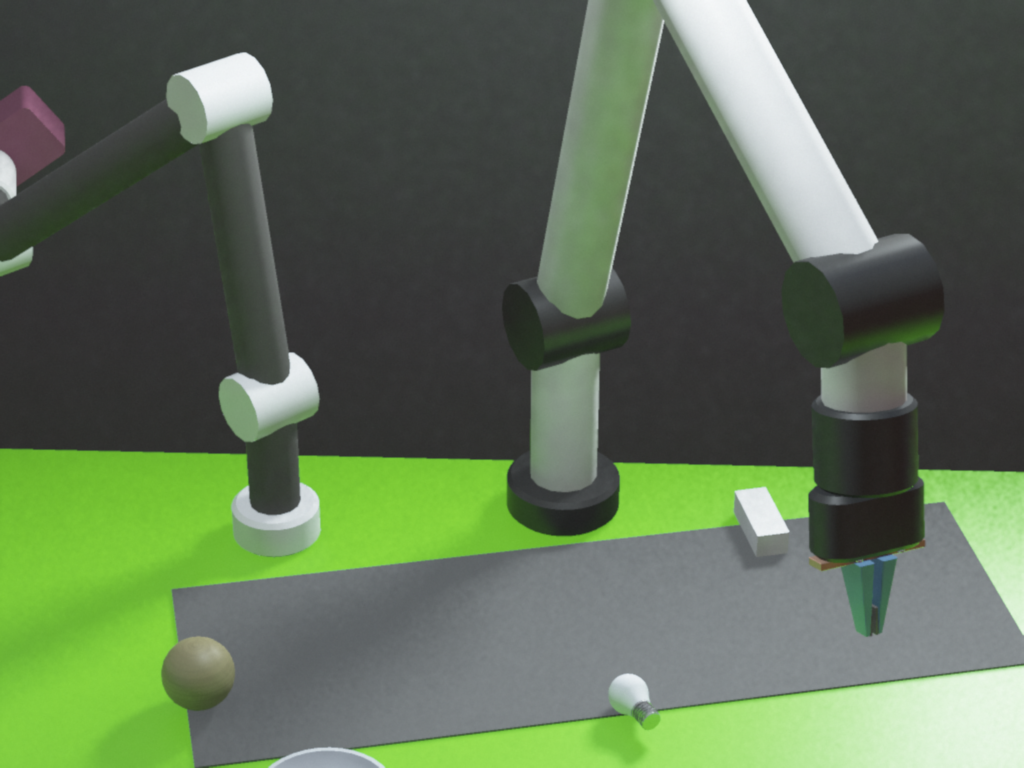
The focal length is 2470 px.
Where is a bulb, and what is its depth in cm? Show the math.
Pixel: (633, 700)
Endpoints: (619, 676), (645, 729)
Apparent span = √((645 − 619)² + (729 − 676)²) = 59 px
Physical span ≈ 4.7 cm
Distance from the camera = focal length × physical span / apparent span = 2470 × 4.7 / 59 = 196.8 cm
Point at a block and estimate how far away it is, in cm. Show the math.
Pixel: (761, 522)
Endpoints: (743, 531), (778, 513)
Apparent span = √((778 − 743)² + (531 − 513)²) = 39 px
Physical span ≈ 3.3 cm
Distance from the camera = focal length × physical span / apparent span = 2470 × 3.3 / 39 = 209.0 cm
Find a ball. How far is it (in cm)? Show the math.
Pixel: (197, 673)
Endpoints: (161, 674), (234, 674)
Apparent span = 234 − 161 = 73 px
Physical span ≈ 5.5 cm
Distance from the camera = focal length × physical span / apparent span = 2470 × 5.5 / 73 = 186.1 cm
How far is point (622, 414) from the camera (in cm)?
250.2
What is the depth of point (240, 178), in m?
1.936
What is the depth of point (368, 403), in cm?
250.6
